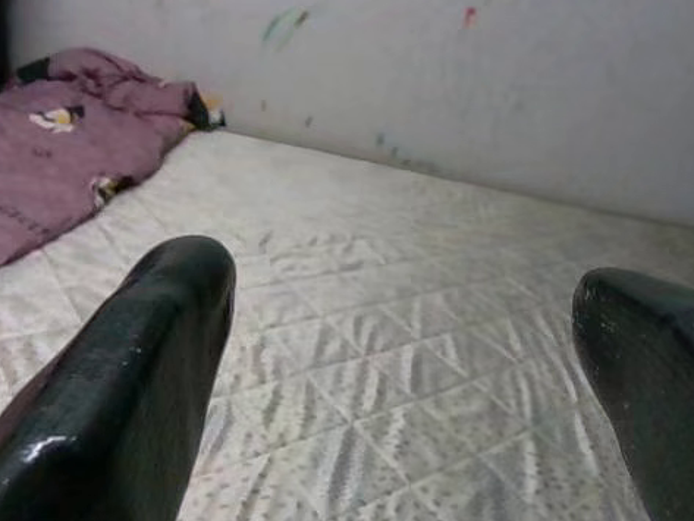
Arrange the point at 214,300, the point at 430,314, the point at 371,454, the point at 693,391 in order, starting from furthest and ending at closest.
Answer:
the point at 430,314, the point at 371,454, the point at 214,300, the point at 693,391

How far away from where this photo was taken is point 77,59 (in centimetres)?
144.8

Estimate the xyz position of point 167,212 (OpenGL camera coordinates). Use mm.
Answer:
(-315, 87, -1054)

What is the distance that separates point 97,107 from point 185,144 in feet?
0.681

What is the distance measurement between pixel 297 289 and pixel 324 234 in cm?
20.8

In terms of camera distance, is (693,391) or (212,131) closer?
(693,391)

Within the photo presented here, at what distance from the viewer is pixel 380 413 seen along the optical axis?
680 mm

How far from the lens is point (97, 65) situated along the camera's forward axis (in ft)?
4.733

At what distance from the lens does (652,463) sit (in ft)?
0.258

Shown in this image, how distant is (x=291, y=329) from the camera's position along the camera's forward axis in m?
0.796

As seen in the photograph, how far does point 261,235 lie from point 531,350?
48.1 cm

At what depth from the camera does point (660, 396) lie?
7.5 cm

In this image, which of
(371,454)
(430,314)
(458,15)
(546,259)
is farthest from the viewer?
(458,15)

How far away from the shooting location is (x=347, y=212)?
1177 millimetres

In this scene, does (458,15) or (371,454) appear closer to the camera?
(371,454)

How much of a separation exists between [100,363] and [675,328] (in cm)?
6.8

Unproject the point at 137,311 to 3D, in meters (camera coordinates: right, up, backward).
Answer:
(-0.026, -0.006, -0.073)

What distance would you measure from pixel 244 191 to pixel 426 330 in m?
0.523

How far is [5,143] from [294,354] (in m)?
0.768

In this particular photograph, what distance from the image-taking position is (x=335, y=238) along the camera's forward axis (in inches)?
41.73

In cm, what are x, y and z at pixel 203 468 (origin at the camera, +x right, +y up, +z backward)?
(-13.6, -19.7, -57.4)

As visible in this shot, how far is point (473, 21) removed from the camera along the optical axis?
1.324 m

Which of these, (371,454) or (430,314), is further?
(430,314)
